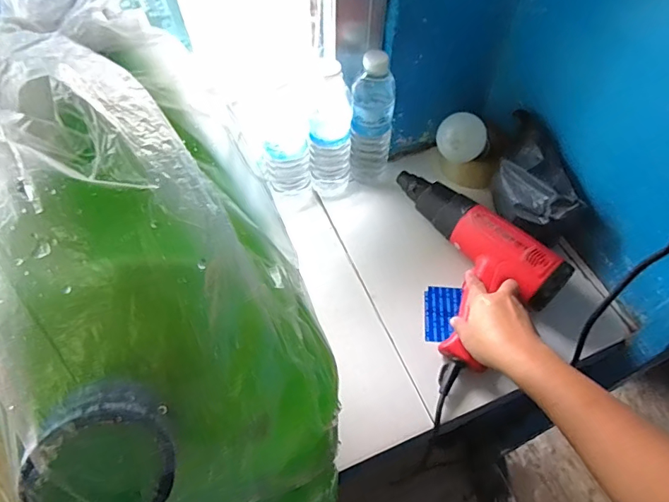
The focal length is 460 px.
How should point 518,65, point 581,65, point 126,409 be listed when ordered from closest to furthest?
1. point 126,409
2. point 581,65
3. point 518,65

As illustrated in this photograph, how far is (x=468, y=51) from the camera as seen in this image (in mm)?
637

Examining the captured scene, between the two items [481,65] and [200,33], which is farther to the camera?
[481,65]

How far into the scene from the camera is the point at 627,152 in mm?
531

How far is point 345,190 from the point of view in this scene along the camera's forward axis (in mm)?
709

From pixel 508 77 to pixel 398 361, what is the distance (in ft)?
1.387

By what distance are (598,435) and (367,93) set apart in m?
0.456

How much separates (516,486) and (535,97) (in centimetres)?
108.4

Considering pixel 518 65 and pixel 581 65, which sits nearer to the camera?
pixel 581 65

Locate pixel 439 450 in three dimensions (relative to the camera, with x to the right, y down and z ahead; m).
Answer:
(0.260, 0.494, 1.129)

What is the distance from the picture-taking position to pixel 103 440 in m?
0.124

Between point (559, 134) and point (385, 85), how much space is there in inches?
9.61

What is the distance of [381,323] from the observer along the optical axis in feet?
1.933

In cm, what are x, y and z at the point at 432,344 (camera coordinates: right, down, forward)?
(12.3, 11.7, 57.0)

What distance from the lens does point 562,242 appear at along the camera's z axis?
0.657 m

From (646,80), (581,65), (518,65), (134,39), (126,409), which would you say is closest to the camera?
(126,409)

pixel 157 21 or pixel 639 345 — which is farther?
pixel 639 345

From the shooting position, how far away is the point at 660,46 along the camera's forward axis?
0.453 metres

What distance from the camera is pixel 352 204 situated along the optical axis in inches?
27.62

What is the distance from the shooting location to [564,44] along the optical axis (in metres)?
0.553

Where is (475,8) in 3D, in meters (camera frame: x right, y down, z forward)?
(0.183, -0.314, 0.588)

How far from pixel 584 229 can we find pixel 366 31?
39.3cm

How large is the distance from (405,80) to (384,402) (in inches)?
16.85
